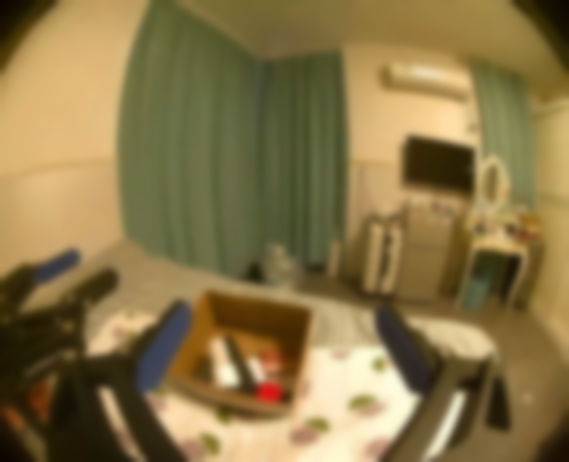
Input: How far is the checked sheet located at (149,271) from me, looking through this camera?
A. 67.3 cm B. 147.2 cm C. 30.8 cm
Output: A. 67.3 cm
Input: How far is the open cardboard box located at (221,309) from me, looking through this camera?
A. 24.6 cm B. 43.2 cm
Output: B. 43.2 cm
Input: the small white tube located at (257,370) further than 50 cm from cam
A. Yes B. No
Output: B. No
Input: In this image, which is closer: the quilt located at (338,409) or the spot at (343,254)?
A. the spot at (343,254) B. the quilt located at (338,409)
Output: B. the quilt located at (338,409)
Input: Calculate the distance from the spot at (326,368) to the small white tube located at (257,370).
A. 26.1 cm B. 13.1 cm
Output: B. 13.1 cm
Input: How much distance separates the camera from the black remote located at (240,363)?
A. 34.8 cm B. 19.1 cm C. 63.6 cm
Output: A. 34.8 cm
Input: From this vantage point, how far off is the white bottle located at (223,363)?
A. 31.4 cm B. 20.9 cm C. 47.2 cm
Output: A. 31.4 cm
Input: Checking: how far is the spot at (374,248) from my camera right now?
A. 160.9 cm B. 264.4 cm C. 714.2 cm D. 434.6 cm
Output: A. 160.9 cm
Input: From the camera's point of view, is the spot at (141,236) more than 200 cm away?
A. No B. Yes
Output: A. No
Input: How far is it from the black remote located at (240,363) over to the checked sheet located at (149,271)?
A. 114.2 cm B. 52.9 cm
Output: B. 52.9 cm
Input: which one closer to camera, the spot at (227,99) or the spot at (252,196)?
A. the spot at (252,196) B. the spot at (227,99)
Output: B. the spot at (227,99)
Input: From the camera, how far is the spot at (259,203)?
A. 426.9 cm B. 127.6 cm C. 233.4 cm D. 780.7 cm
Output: C. 233.4 cm
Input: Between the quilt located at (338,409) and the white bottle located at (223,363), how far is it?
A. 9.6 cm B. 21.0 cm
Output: B. 21.0 cm
